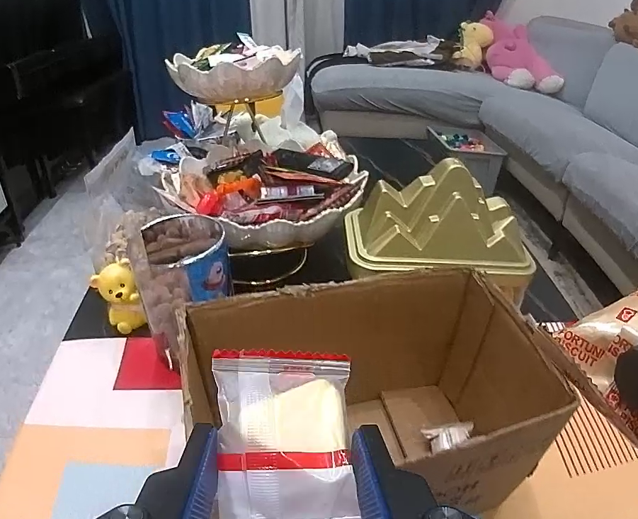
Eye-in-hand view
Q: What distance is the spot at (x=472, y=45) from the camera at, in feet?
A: 7.3
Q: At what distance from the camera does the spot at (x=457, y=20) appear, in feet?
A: 7.7
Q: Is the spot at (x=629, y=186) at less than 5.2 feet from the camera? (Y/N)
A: Y
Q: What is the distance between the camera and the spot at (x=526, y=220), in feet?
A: 5.3
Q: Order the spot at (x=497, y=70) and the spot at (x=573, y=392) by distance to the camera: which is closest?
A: spot at (x=573, y=392)
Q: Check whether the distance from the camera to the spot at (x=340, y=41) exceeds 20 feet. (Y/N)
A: N
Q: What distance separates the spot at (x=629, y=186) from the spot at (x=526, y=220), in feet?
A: 2.2
